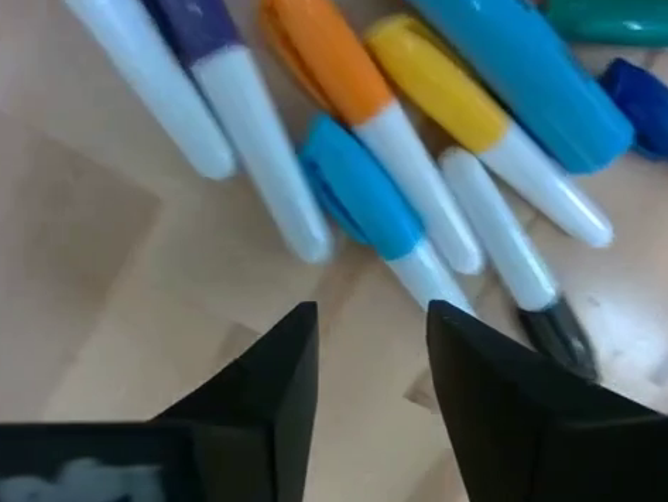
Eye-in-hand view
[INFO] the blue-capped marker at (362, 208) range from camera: 10.9 cm.
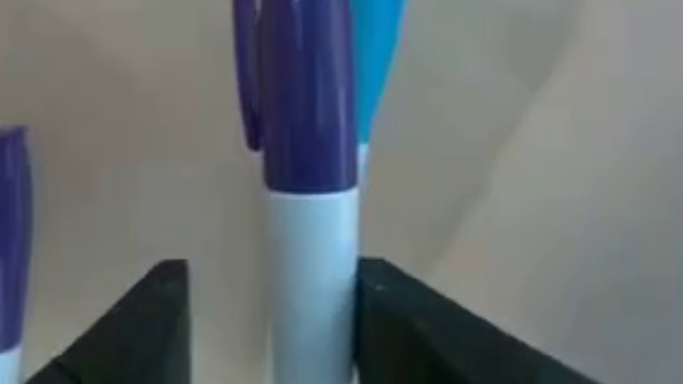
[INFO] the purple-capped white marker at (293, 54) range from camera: 9.7 cm.
